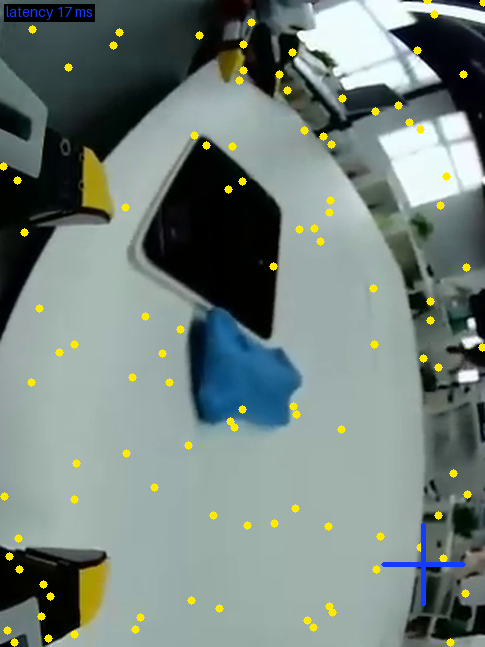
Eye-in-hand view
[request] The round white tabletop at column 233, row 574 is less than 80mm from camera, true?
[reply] Nope
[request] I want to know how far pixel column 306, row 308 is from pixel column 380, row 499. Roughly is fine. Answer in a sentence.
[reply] Pixel column 306, row 308 and pixel column 380, row 499 are 403mm apart.
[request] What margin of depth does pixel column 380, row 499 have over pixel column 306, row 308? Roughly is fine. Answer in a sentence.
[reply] The range offset of pixel column 380, row 499 beyond pixel column 306, row 308 is 70mm.
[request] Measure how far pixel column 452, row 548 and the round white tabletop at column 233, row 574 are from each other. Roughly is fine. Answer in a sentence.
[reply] From pixel column 452, row 548 to the round white tabletop at column 233, row 574 it is 3875mm.
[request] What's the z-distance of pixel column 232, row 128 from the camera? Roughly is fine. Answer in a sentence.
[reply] The camera is separated from pixel column 232, row 128 by 412mm.
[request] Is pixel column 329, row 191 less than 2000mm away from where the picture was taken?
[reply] Yep
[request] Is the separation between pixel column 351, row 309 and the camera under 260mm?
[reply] Nope
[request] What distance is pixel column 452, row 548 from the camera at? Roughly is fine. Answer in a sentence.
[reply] Measured from the camera, pixel column 452, row 548 is 2173mm away.
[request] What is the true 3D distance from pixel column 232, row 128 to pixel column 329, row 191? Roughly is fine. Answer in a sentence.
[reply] The real-world distance between pixel column 232, row 128 and pixel column 329, row 191 is approximately 380mm.
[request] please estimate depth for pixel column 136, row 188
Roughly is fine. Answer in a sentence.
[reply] Pixel column 136, row 188 appears at a camera distance of 238mm.
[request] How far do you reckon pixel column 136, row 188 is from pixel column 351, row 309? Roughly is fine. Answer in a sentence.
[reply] Taking depth into account, pixel column 136, row 188 and pixel column 351, row 309 are 445mm apart.
